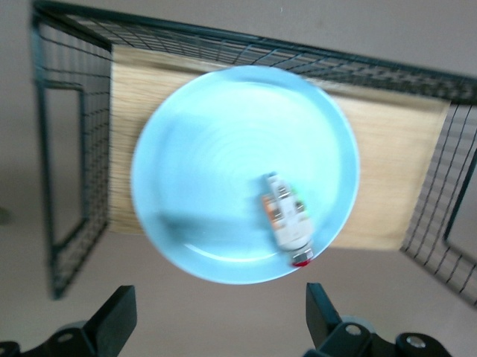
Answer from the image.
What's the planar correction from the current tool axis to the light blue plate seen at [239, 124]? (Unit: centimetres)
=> right: 0.9 cm / up: 10.2 cm
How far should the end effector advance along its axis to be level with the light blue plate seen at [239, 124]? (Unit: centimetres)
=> 7.5 cm
